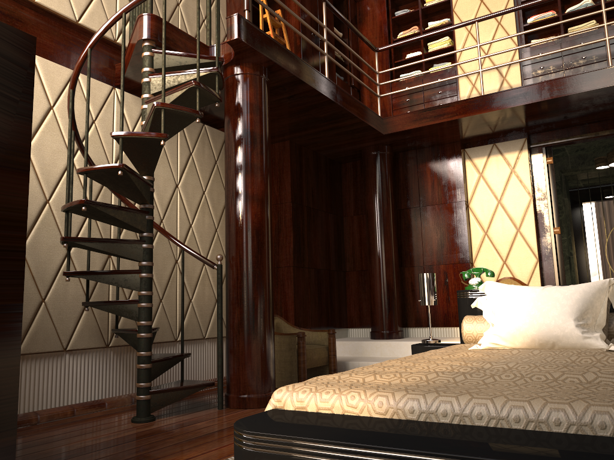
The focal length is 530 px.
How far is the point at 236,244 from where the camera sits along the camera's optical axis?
3.35 metres

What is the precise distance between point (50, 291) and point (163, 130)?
121 cm

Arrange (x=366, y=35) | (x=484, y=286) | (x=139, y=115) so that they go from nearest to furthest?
(x=484, y=286) → (x=139, y=115) → (x=366, y=35)

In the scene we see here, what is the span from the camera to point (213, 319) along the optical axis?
429cm

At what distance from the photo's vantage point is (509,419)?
1060 mm

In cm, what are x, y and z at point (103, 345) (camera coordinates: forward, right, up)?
(338, -130, -73)

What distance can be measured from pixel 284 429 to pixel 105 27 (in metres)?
2.48

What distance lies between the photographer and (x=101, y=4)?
3.65 metres

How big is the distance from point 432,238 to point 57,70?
3632mm

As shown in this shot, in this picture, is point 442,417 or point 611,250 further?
point 611,250

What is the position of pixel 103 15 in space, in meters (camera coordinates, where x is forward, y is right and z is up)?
(3.66, -1.40, 1.47)

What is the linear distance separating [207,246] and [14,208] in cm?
259

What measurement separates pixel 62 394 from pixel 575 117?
4.59 m

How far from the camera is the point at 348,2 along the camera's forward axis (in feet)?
20.2

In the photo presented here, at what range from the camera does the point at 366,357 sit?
4761mm

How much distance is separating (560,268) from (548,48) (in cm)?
211

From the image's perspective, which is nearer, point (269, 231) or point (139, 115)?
point (269, 231)

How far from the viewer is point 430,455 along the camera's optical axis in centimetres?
89

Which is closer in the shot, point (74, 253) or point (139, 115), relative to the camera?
point (74, 253)

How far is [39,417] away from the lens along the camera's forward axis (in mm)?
2932

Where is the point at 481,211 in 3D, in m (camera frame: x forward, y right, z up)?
(5.21, 1.71, 0.18)

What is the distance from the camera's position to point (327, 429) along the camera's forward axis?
1.09 m

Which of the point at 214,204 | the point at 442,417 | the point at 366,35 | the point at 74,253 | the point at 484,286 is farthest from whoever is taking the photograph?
the point at 366,35
